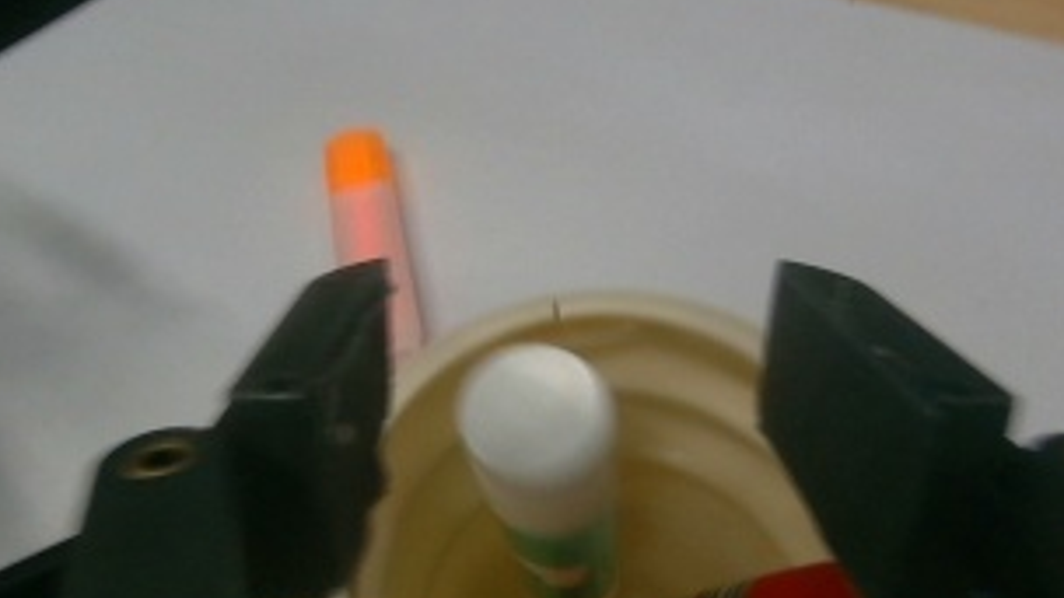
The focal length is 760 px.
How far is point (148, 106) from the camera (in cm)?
38.0
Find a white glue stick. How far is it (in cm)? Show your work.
Location: (537, 410)
Opposite edges: (477, 479), (614, 479)
Size in pixels = 614 - 477 = 137 px
Actual size ≈ 2.3 cm
Depth = focal length * actual size / size in pixels = 760 * 2.3 / 137 = 12.8 cm
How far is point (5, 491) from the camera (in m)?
0.248
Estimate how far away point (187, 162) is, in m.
0.347
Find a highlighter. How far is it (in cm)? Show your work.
Location: (358, 155)
Opposite edges: (338, 250), (404, 239)
Size in pixels = sqrt((404 - 338)^2 + (250 - 239)^2) = 67 px
Actual size ≈ 2.5 cm
Depth = focal length * actual size / size in pixels = 760 * 2.5 / 67 = 28.4 cm
